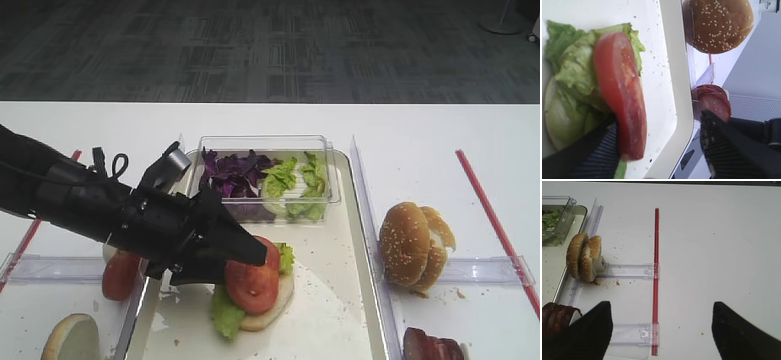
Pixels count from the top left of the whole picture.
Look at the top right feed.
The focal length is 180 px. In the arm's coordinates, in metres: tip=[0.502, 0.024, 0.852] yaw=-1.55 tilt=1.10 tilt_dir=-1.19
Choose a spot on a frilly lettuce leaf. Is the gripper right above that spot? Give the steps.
Frilly lettuce leaf: pixel (576, 67)
Spot straight below the gripper: (596, 113)
Error right in the picture ≈ -0.039 m
Error up in the picture ≈ 0.037 m
Picture right, in the arm's axes = (cos(yaw), sin(yaw)) = (cos(-1.55), sin(-1.55)) = (0.021, -1.000)
Picture up, in the arm's axes = (-sin(yaw), cos(yaw)) = (1.000, 0.021)
Move = error right × picture right + error up × picture up = -0.039 × (0.021, -1.000) + 0.037 × (1.000, 0.021) = (0.036, 0.040) m
Goal = tip + move = (0.502, 0.024) + (0.036, 0.040) = (0.538, 0.064) m
Length of the move = √(0.036² + 0.040²) = 0.054 m
Lined up (within 0.02 m)? 0.054 ≥ 0.02, so no
